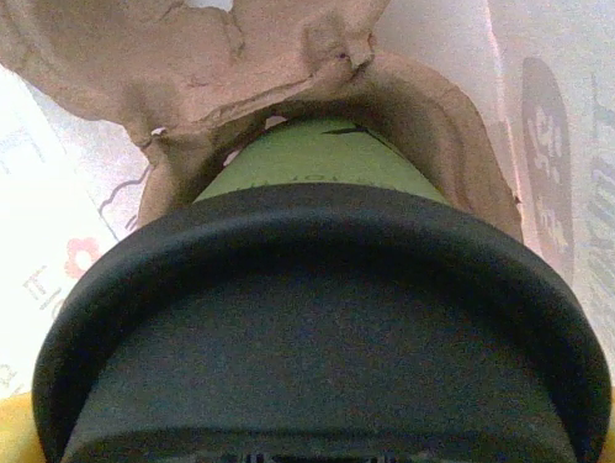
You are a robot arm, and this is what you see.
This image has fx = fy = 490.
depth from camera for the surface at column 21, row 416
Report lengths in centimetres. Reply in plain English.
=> The surface at column 21, row 416 lies at roughly 7.5 centimetres from the camera.
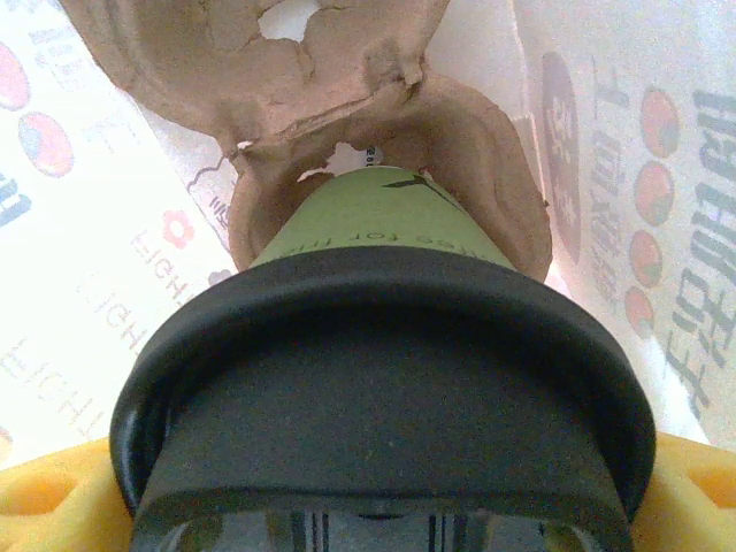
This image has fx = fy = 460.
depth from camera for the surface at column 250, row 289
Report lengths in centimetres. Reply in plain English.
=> The surface at column 250, row 289 lies at roughly 6.1 centimetres from the camera.
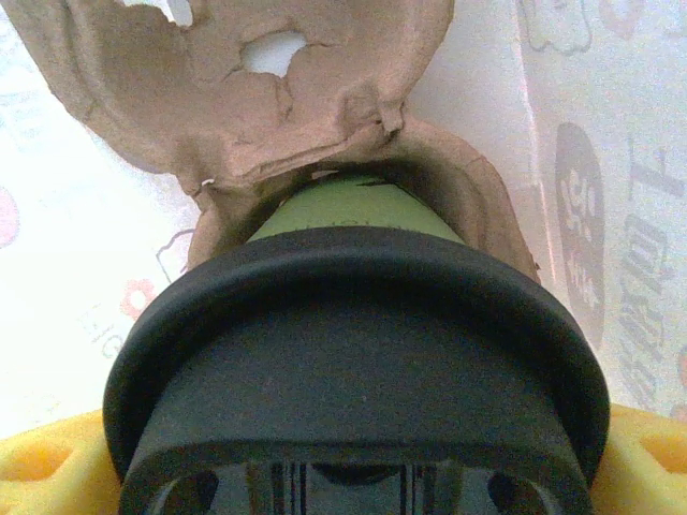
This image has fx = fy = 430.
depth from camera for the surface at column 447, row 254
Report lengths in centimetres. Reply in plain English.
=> The surface at column 447, row 254 lies at roughly 6.0 centimetres from the camera.
